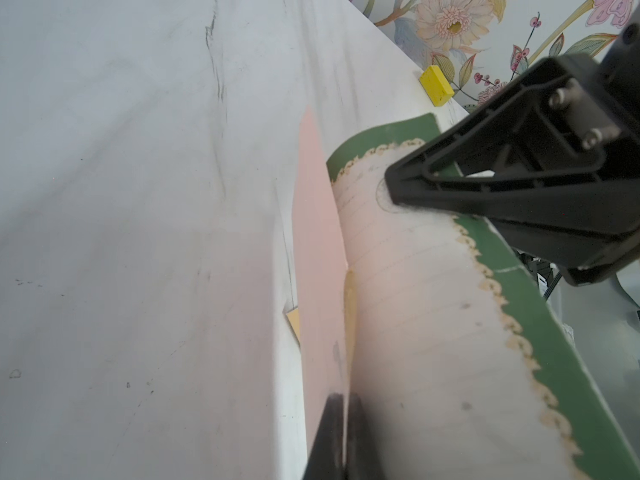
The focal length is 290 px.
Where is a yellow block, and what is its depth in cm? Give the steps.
Location: (433, 80)
Endpoints: (426, 69), (446, 101)
Apparent span = √((446 − 426)² + (101 − 69)²) = 38 px
Actual span ≈ 6.4 cm
Depth = focal length × actual span ÷ apparent span = 290 × 6.4 ÷ 38 = 48.8 cm
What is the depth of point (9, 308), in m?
0.165
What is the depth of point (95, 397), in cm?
17.0
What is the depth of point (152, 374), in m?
0.187
